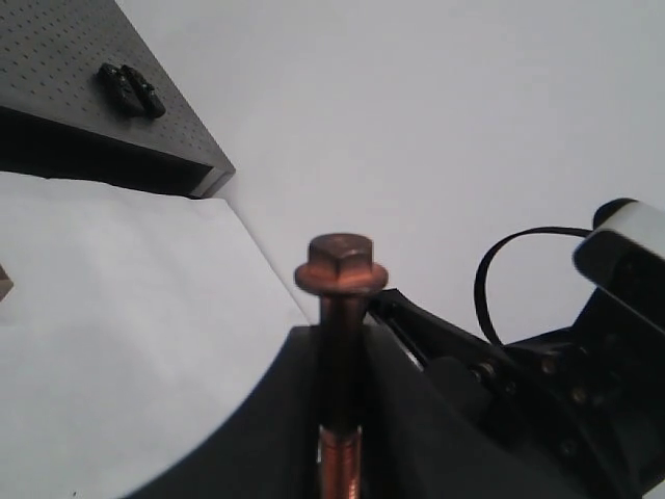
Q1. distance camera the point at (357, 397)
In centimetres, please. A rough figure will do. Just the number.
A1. 11

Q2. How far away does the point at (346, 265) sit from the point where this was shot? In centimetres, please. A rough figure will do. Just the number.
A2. 10

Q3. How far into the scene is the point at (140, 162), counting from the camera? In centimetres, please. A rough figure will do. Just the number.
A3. 74

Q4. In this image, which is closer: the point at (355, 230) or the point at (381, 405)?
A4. point at (381, 405)

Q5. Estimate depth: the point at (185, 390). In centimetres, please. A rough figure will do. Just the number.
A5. 53

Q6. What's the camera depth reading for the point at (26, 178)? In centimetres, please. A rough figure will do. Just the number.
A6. 56

